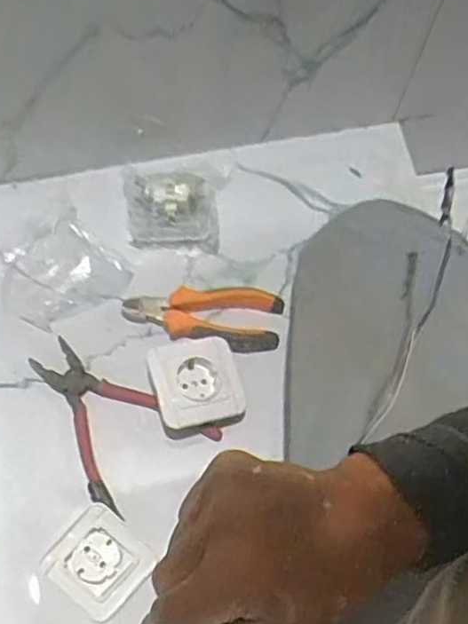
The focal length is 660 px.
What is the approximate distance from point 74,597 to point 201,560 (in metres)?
0.337

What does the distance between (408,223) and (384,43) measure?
259mm

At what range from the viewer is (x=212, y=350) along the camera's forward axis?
0.623 meters

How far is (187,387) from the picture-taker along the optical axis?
23.93 inches

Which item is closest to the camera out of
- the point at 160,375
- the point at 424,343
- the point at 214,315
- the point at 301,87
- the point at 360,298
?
the point at 424,343

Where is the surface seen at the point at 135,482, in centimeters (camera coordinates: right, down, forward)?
(-9.4, 16.3, 60.4)

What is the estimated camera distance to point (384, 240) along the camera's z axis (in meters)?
0.575

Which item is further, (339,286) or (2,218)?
(2,218)

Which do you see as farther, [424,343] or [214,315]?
[214,315]

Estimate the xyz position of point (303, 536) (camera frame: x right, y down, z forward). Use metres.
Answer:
(0.030, 0.097, 0.275)

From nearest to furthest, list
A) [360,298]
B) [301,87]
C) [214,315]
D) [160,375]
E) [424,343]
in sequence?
[424,343] → [360,298] → [160,375] → [214,315] → [301,87]

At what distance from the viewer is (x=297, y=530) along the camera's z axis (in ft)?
0.905

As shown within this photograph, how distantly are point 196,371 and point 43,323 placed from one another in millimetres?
166

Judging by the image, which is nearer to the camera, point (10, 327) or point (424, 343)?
point (424, 343)

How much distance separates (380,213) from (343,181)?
170 millimetres

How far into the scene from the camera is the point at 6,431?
1.962 feet

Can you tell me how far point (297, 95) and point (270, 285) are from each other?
8.12 inches

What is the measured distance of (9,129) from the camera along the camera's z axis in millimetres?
680

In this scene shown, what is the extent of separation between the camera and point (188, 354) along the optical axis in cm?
60.8

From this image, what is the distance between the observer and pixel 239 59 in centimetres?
70.4

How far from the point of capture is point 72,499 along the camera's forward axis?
563 millimetres

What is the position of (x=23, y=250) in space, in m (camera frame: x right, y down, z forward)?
(-0.219, -0.061, 0.688)

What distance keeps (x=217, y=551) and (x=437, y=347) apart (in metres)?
0.272
